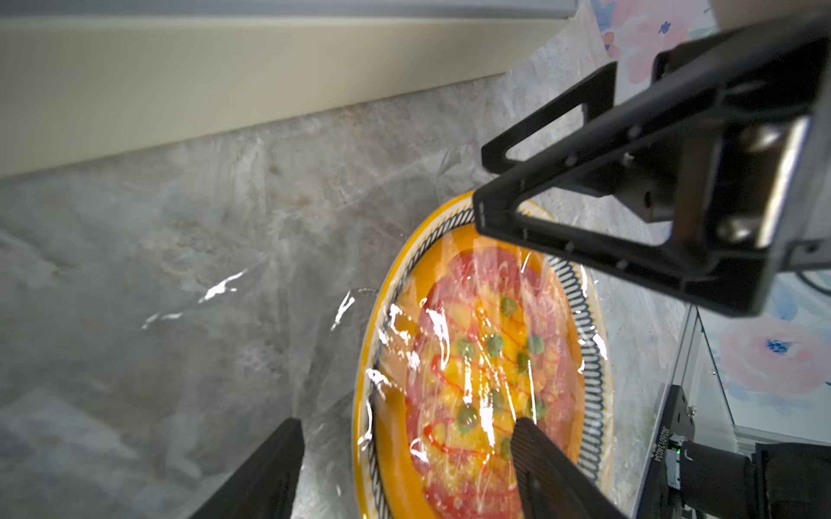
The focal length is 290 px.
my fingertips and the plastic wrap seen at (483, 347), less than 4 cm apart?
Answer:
No
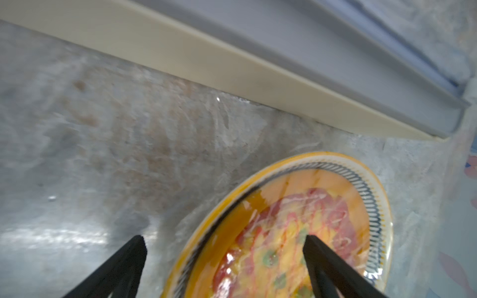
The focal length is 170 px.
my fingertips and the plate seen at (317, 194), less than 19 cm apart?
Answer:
Yes
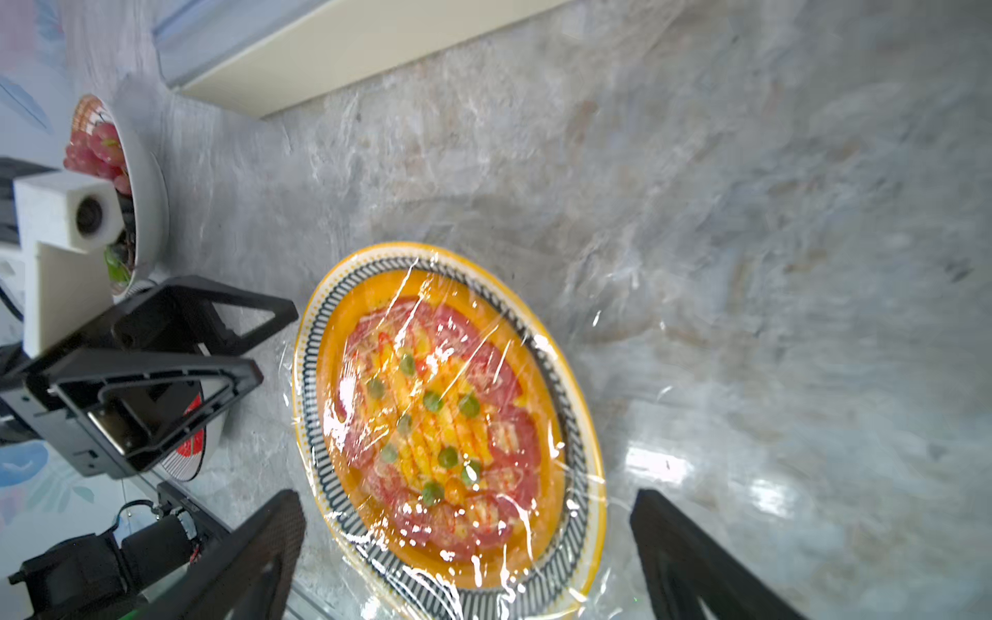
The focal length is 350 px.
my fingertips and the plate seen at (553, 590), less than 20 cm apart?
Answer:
Yes
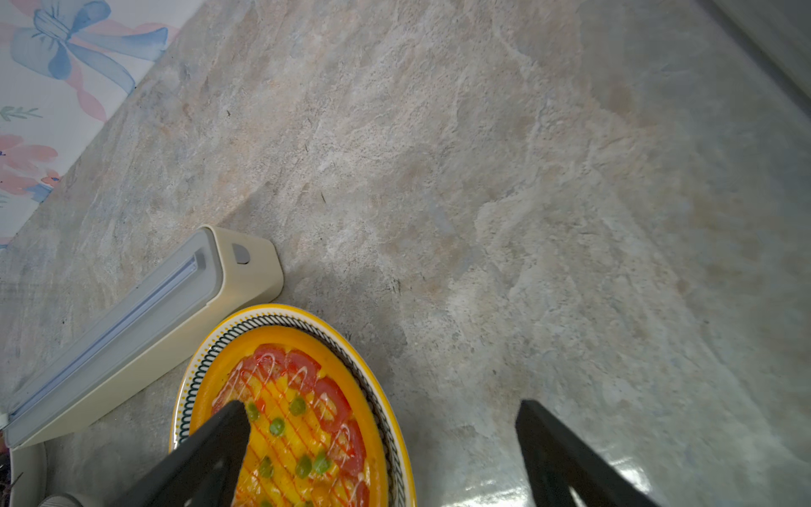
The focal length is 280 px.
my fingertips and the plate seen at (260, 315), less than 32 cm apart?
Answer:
Yes
